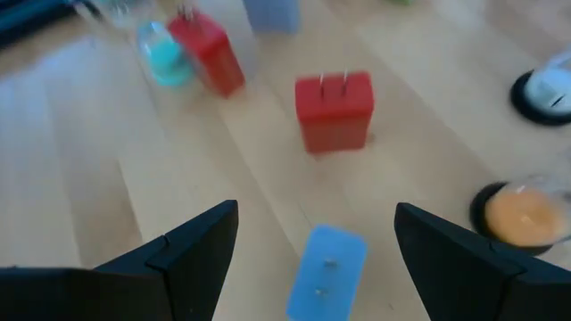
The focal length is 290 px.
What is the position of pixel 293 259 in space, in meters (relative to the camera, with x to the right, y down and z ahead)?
(0.003, 0.063, 0.190)

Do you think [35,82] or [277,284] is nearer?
[277,284]

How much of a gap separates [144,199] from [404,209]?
0.197 meters

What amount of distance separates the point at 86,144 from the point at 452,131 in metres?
0.301

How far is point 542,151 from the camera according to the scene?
0.638ft

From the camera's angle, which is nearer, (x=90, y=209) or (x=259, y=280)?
(x=259, y=280)

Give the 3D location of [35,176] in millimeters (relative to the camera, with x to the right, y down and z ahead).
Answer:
(-218, 12, 246)

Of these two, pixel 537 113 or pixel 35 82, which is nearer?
pixel 537 113

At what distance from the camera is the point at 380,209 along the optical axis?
19.4 centimetres

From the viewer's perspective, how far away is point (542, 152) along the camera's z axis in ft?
0.638

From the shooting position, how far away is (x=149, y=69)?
27.8 centimetres

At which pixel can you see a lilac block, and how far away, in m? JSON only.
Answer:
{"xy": [326, 273], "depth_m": 0.134}

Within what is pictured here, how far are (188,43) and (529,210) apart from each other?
242 mm

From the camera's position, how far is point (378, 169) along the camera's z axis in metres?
0.206

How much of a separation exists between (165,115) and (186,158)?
0.165 ft

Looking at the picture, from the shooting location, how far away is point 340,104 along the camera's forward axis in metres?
0.170

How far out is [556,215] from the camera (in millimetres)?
160

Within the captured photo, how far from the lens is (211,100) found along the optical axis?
253 millimetres
